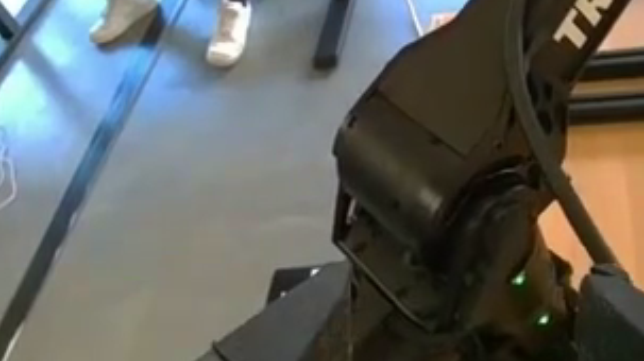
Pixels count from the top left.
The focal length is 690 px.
<question>Give me the range from the camera to the surface at (222,94). (in meters) Tell me briefly.</question>
<answer>2.11 m.</answer>
<question>I want the one farther from the camera, the surface at (341,22) or the surface at (35,56). Tell me briefly.</question>
<answer>The surface at (35,56) is farther.</answer>
<question>Check which of the surface at (264,190) and the surface at (526,200) is farther from the camera. Tell me briefly.</question>
<answer>the surface at (264,190)</answer>
<question>Which one is more distant from the lens: the surface at (73,149) or the surface at (5,54)? Tell me briefly.</question>
<answer>It's the surface at (5,54).</answer>
<question>If you stretched a string from the surface at (341,22) straight to the surface at (222,94), how long would it be, in meters? Tell me briefly.</question>
<answer>roughly 0.43 m</answer>
<question>How far is it from the surface at (35,56) over to the surface at (73,149), in meters? Tell me briefly.</question>
<answer>Close to 0.61 m.</answer>
<question>Length of the straight line joining the surface at (264,190) and the surface at (526,200), in meters? Tell me briefly.</question>
<answer>Straight line: 1.56 m.</answer>
